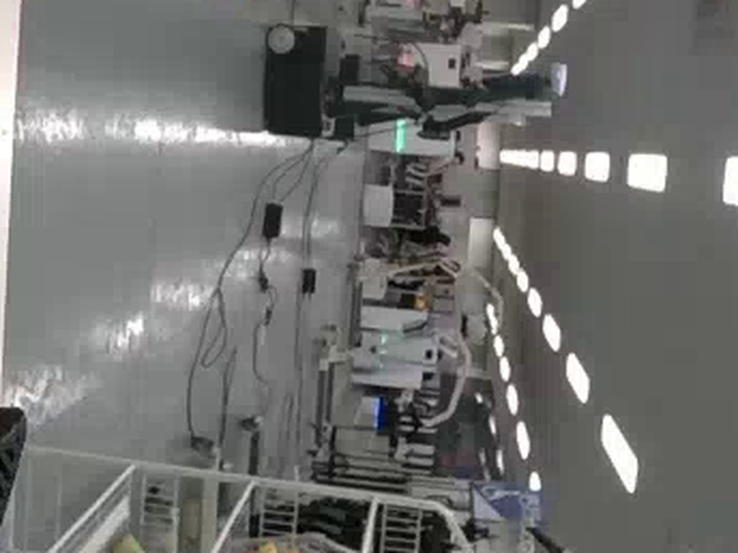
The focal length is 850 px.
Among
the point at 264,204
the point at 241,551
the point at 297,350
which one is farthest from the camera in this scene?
the point at 297,350

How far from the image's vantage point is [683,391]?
5637 mm

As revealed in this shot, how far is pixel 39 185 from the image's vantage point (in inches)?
84.48

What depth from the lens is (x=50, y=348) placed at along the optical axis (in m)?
2.316

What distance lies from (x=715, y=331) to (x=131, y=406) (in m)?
3.570

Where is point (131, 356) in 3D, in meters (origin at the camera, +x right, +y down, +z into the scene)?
(-0.815, 0.274, 2.946)

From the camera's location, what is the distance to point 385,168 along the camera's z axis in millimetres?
8994

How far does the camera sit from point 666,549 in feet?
19.083

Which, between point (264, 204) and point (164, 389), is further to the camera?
point (264, 204)

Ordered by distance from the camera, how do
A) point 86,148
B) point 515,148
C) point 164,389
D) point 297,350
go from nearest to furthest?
1. point 86,148
2. point 164,389
3. point 297,350
4. point 515,148

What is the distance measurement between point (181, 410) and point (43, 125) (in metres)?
1.741

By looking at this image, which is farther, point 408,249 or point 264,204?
point 408,249

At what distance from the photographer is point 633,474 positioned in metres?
6.679

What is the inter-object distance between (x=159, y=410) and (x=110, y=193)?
1034 mm

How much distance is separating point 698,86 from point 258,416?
140.61 inches

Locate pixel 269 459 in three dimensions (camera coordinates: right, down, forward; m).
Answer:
(-0.646, 1.181, 5.625)

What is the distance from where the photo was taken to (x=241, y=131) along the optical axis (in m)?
4.090

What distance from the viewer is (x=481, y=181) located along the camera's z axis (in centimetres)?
933.7

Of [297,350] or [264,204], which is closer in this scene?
[264,204]

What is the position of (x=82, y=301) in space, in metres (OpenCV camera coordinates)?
(-0.838, 0.070, 2.488)

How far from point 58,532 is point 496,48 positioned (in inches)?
302.75

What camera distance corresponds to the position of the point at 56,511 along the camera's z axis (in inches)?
95.61

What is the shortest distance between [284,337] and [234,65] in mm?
2354
